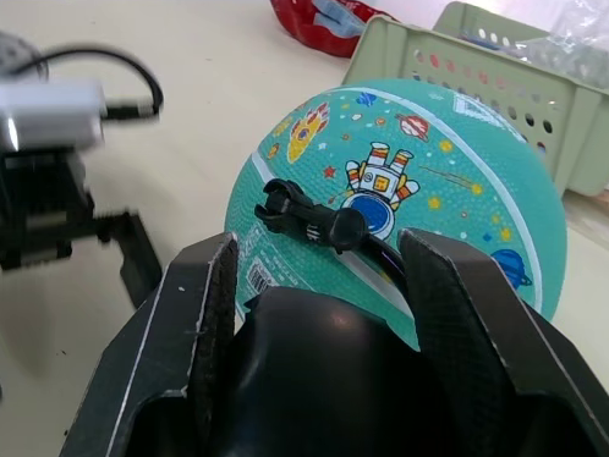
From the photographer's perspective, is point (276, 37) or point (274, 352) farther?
point (276, 37)

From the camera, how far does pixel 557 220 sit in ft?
0.705

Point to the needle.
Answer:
(302, 218)

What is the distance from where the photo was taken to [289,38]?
0.740 meters

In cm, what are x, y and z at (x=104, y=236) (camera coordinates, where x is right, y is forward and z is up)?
(-10.5, 24.4, -0.4)

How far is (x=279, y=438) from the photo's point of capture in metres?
0.065

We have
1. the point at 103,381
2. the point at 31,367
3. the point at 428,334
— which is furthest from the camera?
the point at 31,367

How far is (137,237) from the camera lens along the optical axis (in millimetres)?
243

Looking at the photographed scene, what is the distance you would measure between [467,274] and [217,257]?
4.0cm

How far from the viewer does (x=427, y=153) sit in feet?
0.634

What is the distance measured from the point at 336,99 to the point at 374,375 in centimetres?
16.6

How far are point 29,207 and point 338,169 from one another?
0.470 feet

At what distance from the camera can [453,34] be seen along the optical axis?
711 mm

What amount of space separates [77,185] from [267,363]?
19.4 cm

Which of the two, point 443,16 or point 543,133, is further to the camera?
point 443,16

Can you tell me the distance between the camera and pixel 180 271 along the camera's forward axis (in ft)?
0.246

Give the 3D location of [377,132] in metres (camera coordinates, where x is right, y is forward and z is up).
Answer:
(0.030, 0.199, 0.040)

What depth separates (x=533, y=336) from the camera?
0.065 metres
